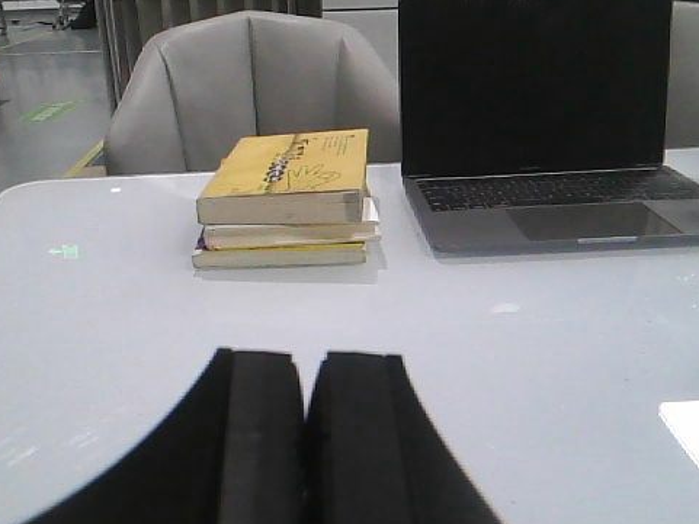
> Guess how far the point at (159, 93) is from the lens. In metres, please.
Approximately 1.086 metres.
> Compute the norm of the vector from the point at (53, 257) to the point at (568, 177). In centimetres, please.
Approximately 54.7 centimetres.
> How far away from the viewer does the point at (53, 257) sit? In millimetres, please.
Approximately 656 millimetres.
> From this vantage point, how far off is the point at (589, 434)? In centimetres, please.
Approximately 41.1 centimetres.
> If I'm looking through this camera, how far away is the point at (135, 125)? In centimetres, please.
Approximately 104.5 centimetres.
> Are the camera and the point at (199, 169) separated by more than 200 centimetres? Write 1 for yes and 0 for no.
0
